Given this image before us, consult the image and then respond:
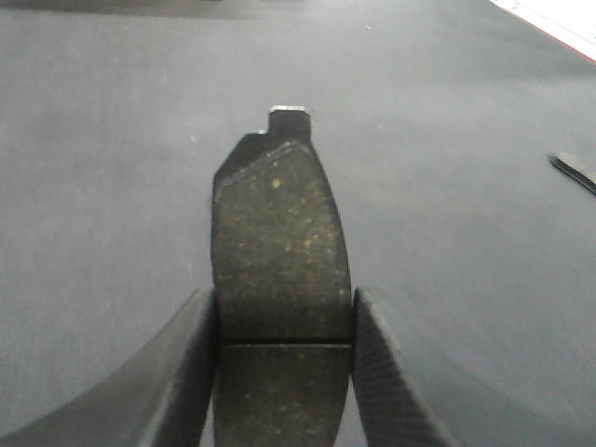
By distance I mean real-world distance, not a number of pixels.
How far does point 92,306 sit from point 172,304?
0.217ft

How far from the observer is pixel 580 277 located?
0.490 metres

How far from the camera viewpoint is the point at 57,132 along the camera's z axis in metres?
0.574

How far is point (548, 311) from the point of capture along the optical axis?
450mm

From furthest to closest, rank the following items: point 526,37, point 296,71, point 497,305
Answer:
point 526,37, point 296,71, point 497,305

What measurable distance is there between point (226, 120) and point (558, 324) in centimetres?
46.0

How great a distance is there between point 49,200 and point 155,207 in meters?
0.107

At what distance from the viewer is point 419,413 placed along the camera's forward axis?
0.235ft

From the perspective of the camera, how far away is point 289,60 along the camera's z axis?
2.691ft

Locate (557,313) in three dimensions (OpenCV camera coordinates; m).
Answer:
(0.264, 0.107, 0.449)

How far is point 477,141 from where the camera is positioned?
0.680m

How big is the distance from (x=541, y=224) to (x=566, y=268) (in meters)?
0.068

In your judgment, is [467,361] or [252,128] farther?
[252,128]

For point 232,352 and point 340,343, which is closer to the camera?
point 232,352

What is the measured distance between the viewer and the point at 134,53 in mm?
769

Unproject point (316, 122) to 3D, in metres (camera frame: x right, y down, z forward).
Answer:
(0.044, -0.118, 0.668)

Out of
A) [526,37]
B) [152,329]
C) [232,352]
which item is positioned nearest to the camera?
[232,352]

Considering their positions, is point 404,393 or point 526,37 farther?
point 526,37

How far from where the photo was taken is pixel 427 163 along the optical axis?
620 millimetres

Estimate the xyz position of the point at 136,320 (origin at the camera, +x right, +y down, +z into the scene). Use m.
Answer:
(-0.126, 0.099, 0.388)

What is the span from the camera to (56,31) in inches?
31.46

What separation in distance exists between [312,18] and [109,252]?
2.495ft

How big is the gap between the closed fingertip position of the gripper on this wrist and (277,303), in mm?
32

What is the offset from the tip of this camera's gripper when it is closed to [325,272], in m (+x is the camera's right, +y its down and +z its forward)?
(0.014, -0.005, 0.043)

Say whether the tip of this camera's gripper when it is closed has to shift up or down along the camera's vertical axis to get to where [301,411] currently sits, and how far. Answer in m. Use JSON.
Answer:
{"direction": "down", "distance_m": 0.056}

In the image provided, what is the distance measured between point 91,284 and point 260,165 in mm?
291

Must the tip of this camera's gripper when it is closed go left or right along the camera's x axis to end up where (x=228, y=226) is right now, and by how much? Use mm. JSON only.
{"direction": "left", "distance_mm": 23}
